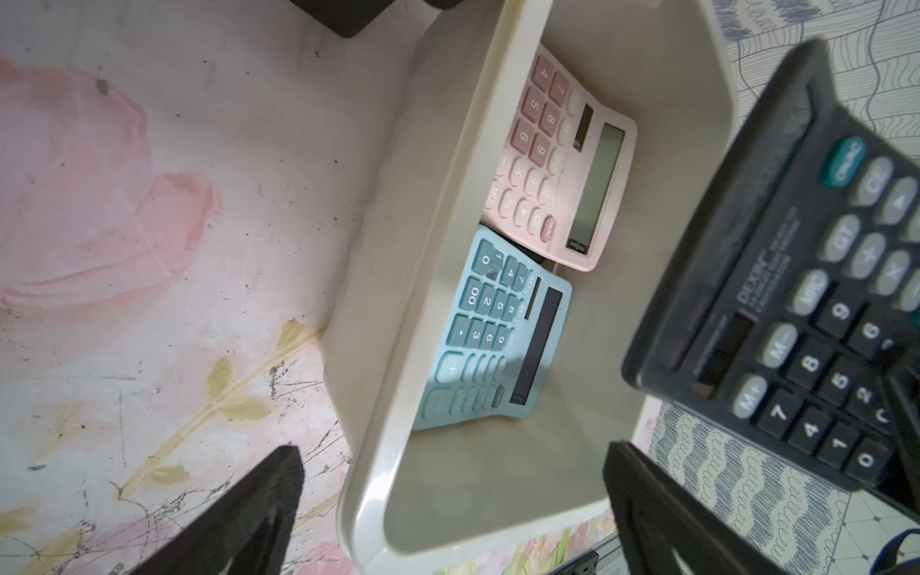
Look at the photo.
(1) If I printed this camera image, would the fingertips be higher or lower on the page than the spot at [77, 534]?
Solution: higher
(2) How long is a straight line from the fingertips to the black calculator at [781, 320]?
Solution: 13.2 cm
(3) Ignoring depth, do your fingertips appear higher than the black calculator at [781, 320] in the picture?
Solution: no
